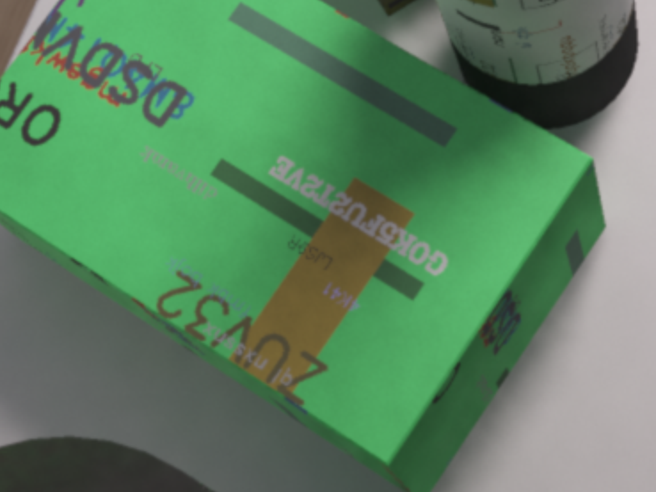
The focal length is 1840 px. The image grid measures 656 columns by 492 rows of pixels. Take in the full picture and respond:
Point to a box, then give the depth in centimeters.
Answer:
(281, 192), 53.6 centimeters

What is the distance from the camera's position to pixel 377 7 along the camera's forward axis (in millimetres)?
621

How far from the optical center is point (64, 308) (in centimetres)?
61.2

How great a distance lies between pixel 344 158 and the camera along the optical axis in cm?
53.5

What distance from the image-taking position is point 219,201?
0.54 meters

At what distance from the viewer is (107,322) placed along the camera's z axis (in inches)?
23.91

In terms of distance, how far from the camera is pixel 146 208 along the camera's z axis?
21.38 inches

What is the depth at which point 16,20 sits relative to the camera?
4.936ft

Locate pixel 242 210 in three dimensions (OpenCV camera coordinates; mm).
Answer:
(-25, -10, 537)

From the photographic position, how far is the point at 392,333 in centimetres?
51.7

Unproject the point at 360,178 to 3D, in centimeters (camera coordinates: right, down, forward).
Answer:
(0.9, -2.0, 53.3)
